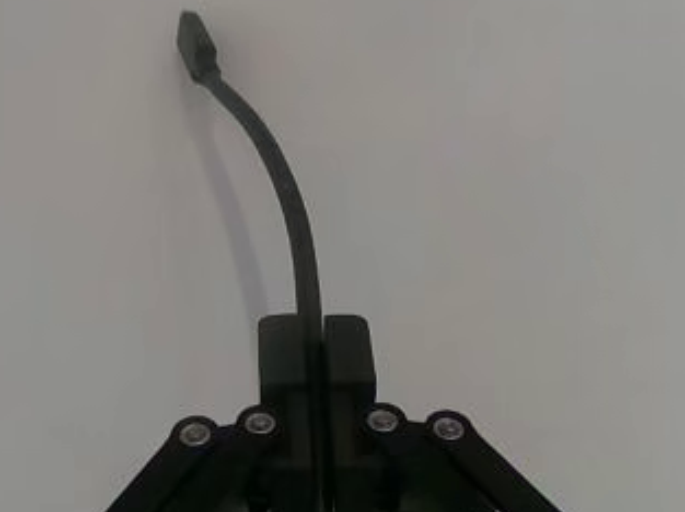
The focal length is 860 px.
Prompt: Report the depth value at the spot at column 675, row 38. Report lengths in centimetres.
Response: 23.3 centimetres

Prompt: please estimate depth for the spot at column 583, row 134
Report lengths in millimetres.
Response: 219 millimetres

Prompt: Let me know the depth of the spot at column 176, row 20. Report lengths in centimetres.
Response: 26.9 centimetres

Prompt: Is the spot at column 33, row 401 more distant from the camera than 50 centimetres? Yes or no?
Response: No

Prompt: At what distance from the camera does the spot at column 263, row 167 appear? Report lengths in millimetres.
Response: 226 millimetres

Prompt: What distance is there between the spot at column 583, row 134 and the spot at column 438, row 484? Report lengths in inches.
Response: 4.4 inches

